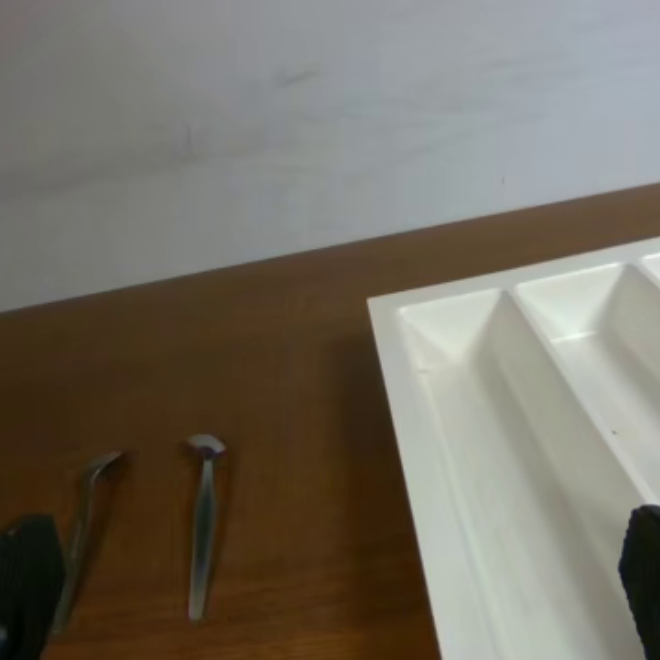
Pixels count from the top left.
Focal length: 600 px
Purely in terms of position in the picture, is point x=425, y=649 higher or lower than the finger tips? Lower.
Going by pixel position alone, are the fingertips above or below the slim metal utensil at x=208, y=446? Below.
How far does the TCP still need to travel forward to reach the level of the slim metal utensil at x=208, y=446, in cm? 24.5cm.
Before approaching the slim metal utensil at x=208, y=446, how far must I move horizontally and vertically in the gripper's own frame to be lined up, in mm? Left by 91mm, down by 166mm.
